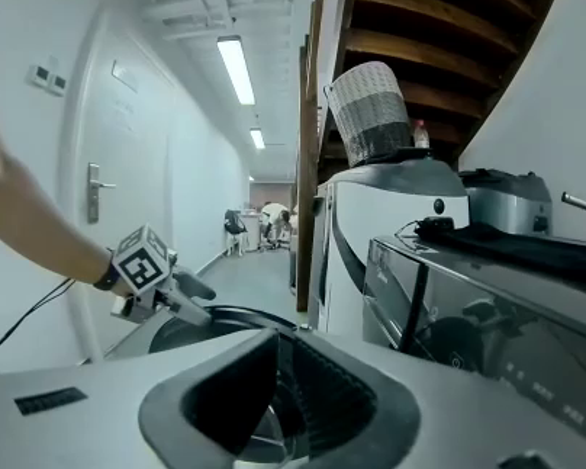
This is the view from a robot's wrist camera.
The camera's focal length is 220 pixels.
Q: Estimate the distance between the camera and pixel (121, 250).
A: Estimated at 28.2 centimeters.
Q: Roughly how far is pixel (321, 18) from pixel (202, 253) in the actual scene?
A: Roughly 268.3 centimeters in a straight line.
Q: Distance of pixel (322, 112) from the lens?
A: It's 144.2 centimeters away.
Q: Find the distance between pixel (321, 18) and the camera.
A: Pixel (321, 18) sits about 104.5 centimeters away.
Q: which is deeper pixel (202, 253) or pixel (331, 45)
A: Pixel (202, 253) is further.
